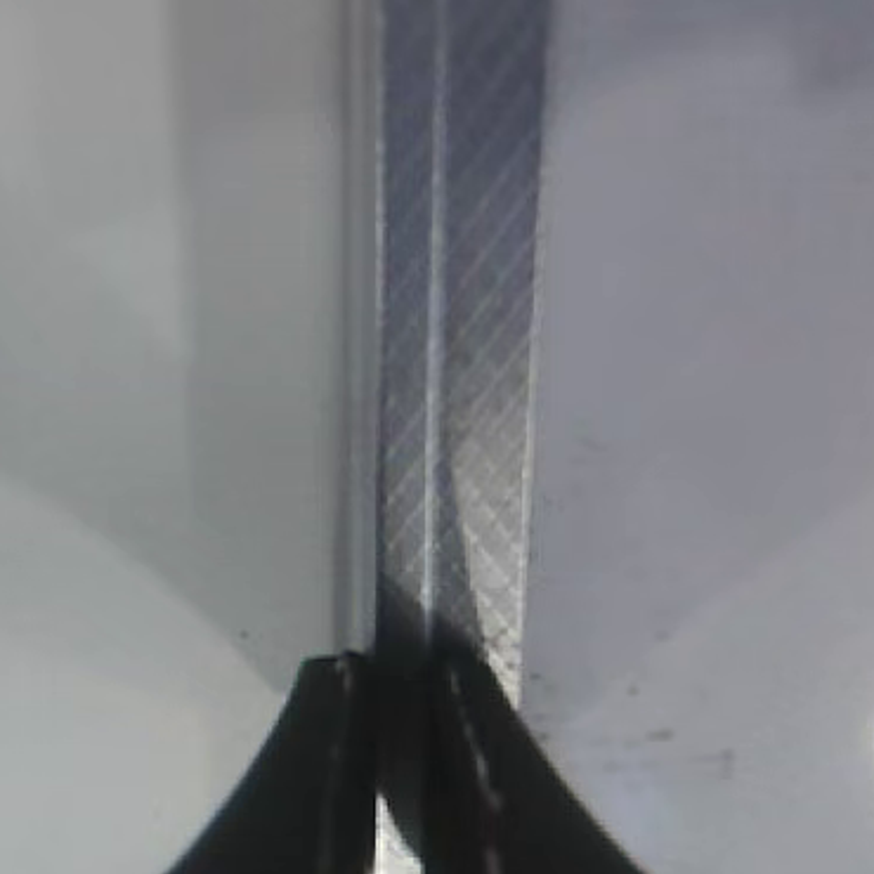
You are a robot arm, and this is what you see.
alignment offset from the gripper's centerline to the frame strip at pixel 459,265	right 6 millimetres / up 48 millimetres
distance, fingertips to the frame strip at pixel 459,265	55 millimetres
